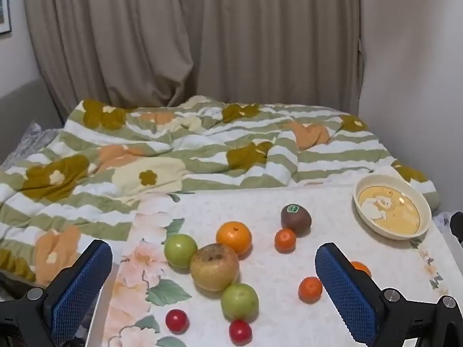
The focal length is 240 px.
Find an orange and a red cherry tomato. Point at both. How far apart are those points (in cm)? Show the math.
Orange: pixel (235, 235), depth ≈ 36.7 cm
Red cherry tomato: pixel (176, 320), depth ≈ 27.6 cm
Difference in the image plane ≈ 12.9 cm
Depth difference = 36.7 - 27.6 = 9.1 cm
Straight-line distance = √(difference in the image plane² + depth difference²) = √(12.9² + 9.1²) = 15.8 cm
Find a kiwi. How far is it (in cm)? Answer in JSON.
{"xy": [295, 217], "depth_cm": 39.7}
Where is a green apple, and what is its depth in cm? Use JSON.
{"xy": [180, 247], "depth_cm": 35.2}
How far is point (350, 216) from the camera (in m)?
0.429
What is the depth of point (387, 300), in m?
0.060
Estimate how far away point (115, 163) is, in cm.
91.6
